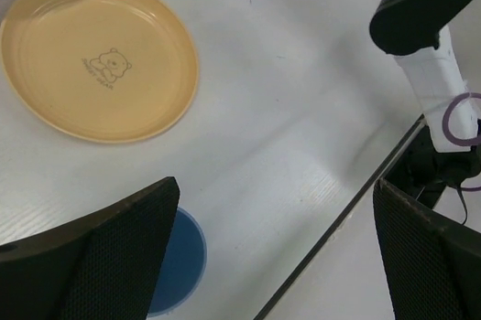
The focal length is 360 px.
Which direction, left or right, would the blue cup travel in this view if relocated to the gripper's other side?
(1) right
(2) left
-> (1)
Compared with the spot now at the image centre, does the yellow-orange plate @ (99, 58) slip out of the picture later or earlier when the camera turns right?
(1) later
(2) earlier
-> (2)
